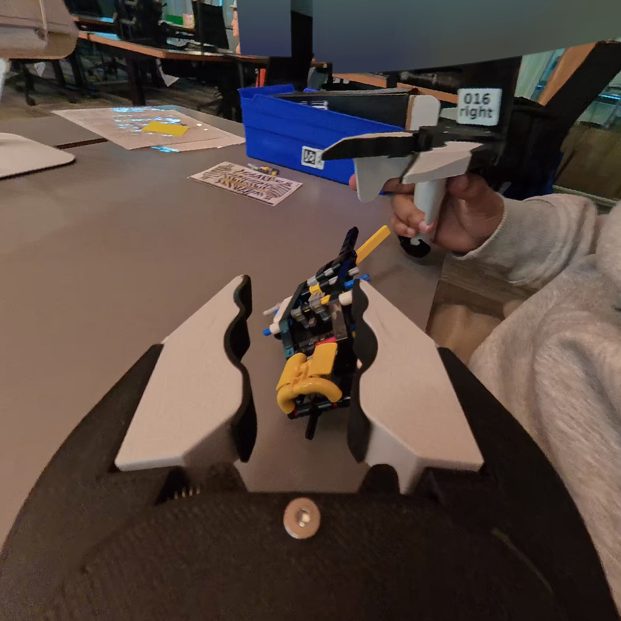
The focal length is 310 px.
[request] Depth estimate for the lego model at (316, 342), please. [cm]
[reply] 19.0 centimetres.
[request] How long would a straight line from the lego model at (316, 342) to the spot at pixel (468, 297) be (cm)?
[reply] 163.4 centimetres.
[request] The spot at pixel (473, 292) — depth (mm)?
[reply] 1650 millimetres.
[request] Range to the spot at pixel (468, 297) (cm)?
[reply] 160.6 centimetres.
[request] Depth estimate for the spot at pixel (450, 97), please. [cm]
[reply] 140.1 centimetres.
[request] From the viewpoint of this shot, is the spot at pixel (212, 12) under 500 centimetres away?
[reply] Yes.
